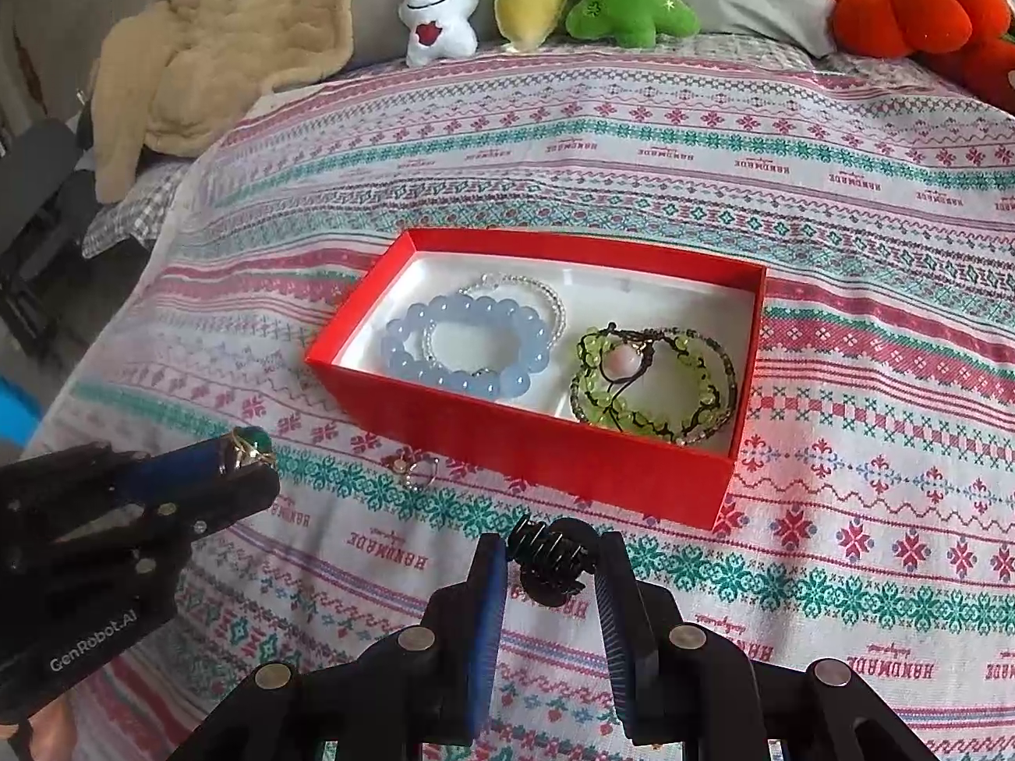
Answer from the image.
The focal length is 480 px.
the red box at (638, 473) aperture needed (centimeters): 10.8
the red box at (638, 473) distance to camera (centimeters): 15.9
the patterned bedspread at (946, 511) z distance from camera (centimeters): 15.4
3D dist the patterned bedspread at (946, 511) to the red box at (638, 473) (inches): 5.6
